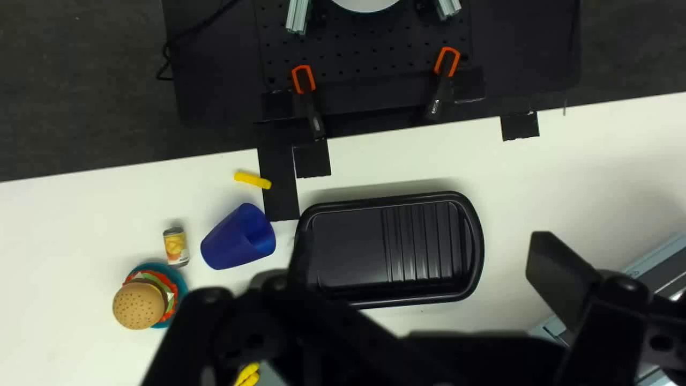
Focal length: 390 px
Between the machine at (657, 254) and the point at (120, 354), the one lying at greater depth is the point at (120, 354).
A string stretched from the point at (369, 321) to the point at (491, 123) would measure 20 inches.
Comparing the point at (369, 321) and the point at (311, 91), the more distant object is the point at (311, 91).
